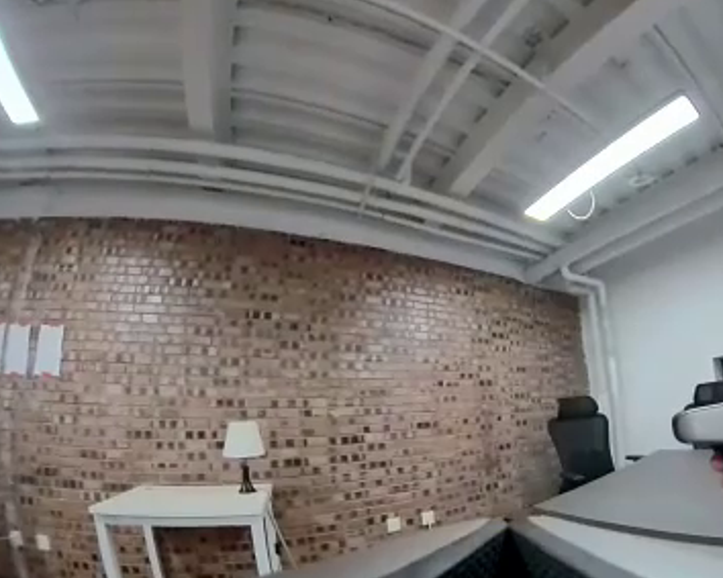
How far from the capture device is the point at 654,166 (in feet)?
5.303

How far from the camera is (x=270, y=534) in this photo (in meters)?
1.476

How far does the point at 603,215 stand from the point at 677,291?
907mm

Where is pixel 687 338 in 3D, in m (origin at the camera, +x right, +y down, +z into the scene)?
(2.464, 0.234, 1.491)

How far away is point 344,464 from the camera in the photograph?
1763 millimetres

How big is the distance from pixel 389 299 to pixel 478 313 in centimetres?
75.5

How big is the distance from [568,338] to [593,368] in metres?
0.425

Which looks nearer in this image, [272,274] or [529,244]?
[272,274]

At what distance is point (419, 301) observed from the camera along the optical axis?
2295 mm

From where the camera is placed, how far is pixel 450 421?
1989 millimetres

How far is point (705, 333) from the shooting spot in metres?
1.352

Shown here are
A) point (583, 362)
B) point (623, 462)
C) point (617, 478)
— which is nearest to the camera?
point (617, 478)

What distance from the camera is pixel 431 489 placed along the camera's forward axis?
69.78 inches

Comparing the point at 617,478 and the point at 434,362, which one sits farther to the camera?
the point at 434,362

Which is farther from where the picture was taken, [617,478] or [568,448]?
[568,448]

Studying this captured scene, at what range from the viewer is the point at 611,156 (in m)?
1.197

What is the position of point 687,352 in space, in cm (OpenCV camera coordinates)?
(246.4, 35.3, 146.8)

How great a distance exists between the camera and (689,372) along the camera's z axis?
141.2 centimetres

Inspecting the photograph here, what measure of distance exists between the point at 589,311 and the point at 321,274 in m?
2.589

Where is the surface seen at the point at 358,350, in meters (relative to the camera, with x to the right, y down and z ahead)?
(-0.030, 0.394, 2.065)

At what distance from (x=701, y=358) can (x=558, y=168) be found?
6.229 feet

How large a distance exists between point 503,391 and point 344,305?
4.560 ft

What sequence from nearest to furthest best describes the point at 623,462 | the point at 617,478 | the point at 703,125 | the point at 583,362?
the point at 617,478
the point at 703,125
the point at 623,462
the point at 583,362
